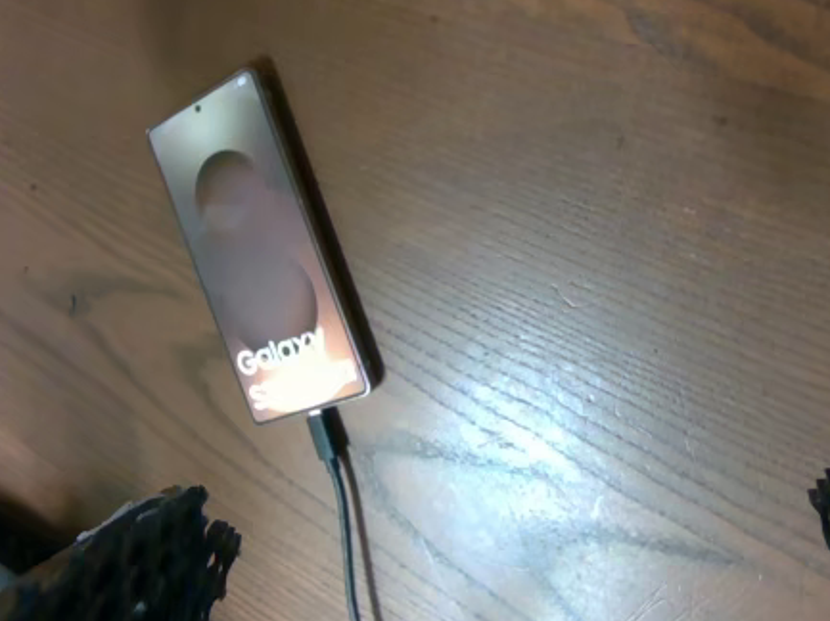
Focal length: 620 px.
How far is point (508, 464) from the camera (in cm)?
28.6
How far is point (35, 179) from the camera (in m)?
0.36
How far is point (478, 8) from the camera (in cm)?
25.8
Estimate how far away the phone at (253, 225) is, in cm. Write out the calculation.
True span ≈ 16.1 cm
Endpoints: (205, 94), (322, 408)
Span in the image = √((322 - 205)² + (408 - 94)²) = 335 px
Distance = focal length × true span / span in the image = 620 × 16.1 / 335 = 29.8 cm
